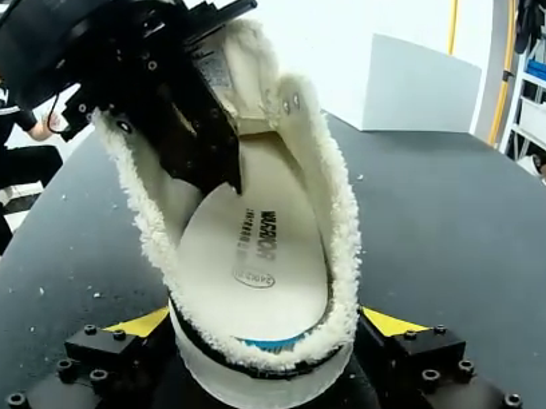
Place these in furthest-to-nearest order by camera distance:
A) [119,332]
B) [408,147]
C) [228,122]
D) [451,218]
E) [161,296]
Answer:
[408,147]
[451,218]
[228,122]
[161,296]
[119,332]

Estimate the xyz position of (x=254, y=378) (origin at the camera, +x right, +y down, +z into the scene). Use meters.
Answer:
(-0.005, 0.052, 0.073)

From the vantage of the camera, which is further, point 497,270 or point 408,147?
point 408,147

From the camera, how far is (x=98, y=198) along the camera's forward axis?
21.0cm

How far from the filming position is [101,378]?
54mm

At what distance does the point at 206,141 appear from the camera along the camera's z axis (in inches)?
6.32

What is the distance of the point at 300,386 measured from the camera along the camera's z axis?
3.03 inches

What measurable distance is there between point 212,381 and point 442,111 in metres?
0.504

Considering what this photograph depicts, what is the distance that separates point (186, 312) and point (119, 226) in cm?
12.7

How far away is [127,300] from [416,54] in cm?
44.1

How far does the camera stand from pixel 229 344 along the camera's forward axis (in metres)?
0.076

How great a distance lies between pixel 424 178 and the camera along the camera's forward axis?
264 millimetres

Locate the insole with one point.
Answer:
[260, 250]

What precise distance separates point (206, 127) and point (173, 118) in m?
0.020

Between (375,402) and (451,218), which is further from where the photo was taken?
(451,218)

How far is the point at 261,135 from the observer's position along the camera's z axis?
17.3cm

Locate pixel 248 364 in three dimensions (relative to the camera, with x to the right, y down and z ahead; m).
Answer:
(-0.007, 0.047, 0.074)

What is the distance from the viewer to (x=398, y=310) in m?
0.131
